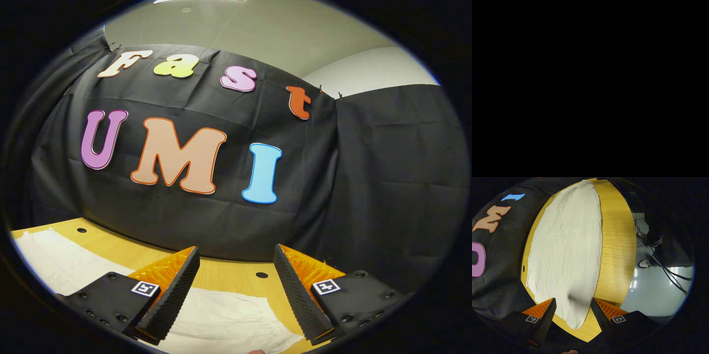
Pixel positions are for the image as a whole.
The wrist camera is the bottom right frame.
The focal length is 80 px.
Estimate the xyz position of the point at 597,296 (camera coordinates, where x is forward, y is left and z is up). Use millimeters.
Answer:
(133, -14, -63)

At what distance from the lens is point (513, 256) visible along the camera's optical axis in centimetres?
38.8

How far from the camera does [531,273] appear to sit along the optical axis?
30.1 cm

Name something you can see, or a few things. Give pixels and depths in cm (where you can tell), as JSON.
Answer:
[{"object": "trousers", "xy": [568, 250], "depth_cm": 17.2}, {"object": "wooden tabletop", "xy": [617, 250], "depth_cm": 12.4}, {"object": "grey floor", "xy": [652, 295]}]

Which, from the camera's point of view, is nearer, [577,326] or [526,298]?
[577,326]

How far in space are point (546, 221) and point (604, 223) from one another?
1.046 feet

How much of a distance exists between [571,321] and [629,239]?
239 millimetres

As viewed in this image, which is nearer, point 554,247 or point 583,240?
point 583,240

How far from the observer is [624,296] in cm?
11.2

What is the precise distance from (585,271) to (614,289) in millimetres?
64

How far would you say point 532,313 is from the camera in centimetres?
6.4

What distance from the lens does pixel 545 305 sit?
0.097m

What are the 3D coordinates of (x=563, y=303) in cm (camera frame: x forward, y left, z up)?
(16.8, 6.4, -11.1)

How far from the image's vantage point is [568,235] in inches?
6.97

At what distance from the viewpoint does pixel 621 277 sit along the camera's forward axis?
4.65 inches

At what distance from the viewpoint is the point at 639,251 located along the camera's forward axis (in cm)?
74.4

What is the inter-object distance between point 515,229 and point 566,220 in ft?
1.830

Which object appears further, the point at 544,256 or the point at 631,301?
the point at 631,301
